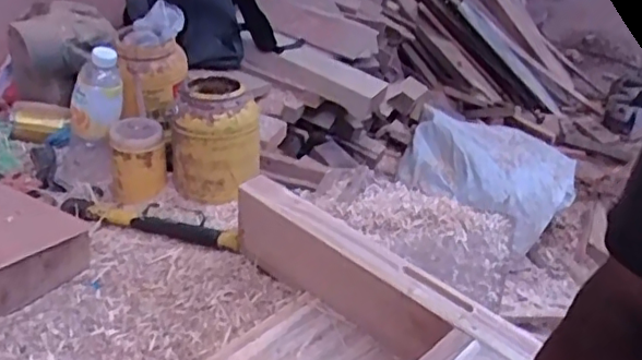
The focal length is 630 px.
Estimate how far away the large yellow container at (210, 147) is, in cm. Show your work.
Edges: (215, 75), (215, 204)
True size ~ 23.7 cm
Size in pixels = 204 - 75 = 129 px
Distance = focal length * true size / size in pixels = 630 * 23.7 / 129 = 115.7 cm
